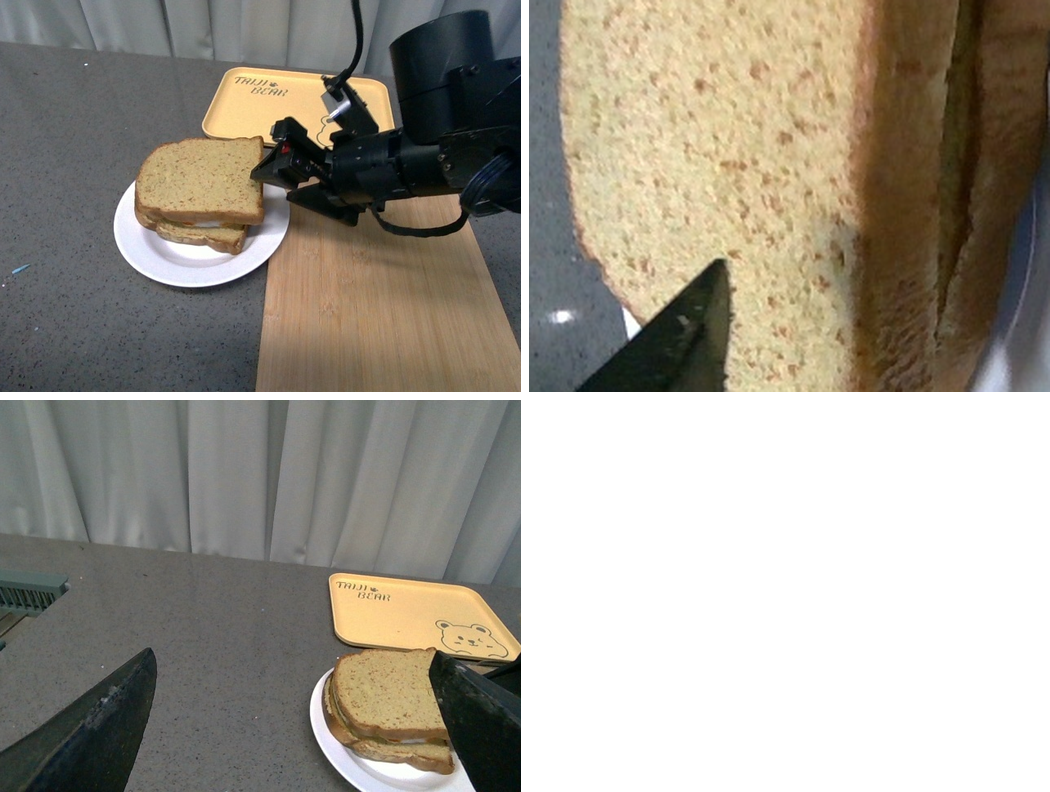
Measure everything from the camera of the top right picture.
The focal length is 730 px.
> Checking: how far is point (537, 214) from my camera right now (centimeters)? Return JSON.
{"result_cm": 41.2}
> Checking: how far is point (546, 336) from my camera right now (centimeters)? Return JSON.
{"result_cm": 40.2}
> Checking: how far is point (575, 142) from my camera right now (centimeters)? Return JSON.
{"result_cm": 20.1}
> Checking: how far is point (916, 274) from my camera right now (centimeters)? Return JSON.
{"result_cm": 10.6}
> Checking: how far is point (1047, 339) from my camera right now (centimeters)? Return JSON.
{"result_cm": 13.2}
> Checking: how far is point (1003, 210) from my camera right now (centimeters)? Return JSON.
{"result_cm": 13.0}
